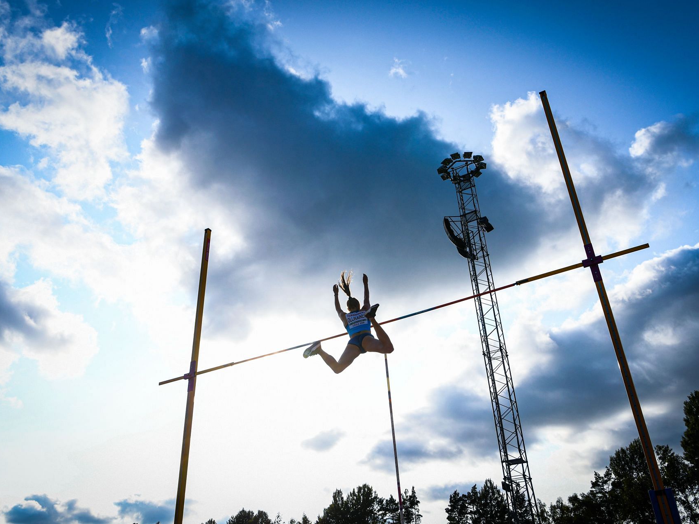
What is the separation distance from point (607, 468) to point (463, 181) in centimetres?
3758

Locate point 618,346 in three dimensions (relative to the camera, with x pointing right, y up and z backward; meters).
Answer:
(3.68, -1.15, -5.74)

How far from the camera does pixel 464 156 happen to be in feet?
65.1

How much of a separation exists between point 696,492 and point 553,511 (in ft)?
81.6

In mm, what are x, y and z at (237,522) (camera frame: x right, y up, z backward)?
(-15524, -36119, -59261)

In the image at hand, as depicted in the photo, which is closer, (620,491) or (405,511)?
(620,491)

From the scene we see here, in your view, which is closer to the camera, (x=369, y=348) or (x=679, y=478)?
(x=369, y=348)

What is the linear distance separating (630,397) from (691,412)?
3104 cm

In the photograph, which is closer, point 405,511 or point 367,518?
point 367,518

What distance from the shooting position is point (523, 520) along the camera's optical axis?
55.5 feet

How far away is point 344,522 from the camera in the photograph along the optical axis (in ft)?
146

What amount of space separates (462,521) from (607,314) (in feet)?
169

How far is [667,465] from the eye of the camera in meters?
33.1

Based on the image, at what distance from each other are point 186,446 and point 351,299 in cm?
392

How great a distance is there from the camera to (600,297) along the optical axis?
6.12 m

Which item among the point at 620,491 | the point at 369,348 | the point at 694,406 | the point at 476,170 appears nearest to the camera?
the point at 369,348

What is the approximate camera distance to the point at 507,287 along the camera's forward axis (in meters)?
7.57

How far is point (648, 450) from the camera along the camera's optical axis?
5.00 meters

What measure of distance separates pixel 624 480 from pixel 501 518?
1325 centimetres

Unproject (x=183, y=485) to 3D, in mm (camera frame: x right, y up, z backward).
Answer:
(-2820, -3812, -7288)

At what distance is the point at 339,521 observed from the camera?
44.6 metres

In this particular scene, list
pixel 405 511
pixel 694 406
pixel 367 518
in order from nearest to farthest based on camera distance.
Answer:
pixel 694 406
pixel 367 518
pixel 405 511

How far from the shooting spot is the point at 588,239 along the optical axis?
6.60 meters
